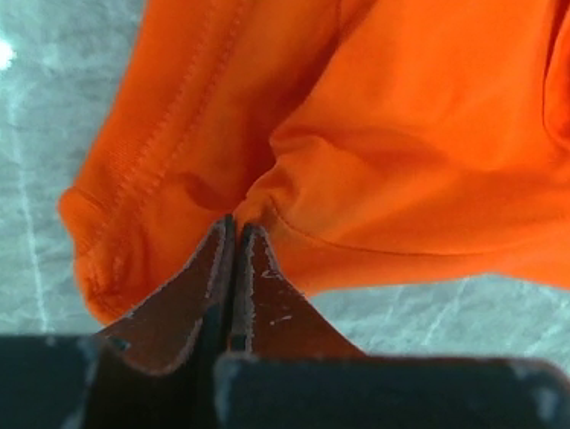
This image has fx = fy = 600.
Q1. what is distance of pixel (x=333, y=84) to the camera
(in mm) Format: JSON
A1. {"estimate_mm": 187}

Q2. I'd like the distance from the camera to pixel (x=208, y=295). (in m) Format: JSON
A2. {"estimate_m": 0.097}

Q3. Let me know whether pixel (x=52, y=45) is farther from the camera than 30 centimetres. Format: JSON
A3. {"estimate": false}

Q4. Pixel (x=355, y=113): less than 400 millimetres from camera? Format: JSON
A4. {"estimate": true}

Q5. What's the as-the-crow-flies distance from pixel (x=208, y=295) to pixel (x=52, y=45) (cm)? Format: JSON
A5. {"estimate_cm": 10.9}

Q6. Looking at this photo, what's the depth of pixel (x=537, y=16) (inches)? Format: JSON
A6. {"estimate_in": 7.6}

